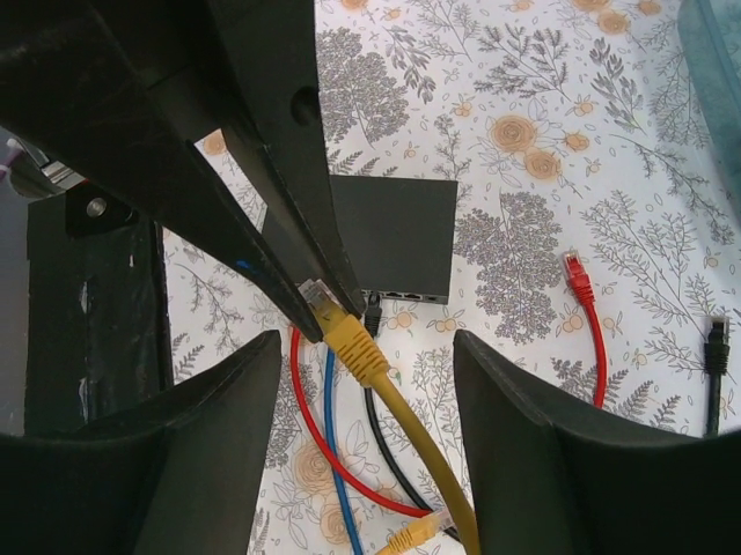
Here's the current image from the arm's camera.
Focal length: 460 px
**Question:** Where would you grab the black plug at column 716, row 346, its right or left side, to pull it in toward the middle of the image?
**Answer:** Left

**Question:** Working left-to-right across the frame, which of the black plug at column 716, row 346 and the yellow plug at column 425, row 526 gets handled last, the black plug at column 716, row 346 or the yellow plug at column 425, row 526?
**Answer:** The black plug

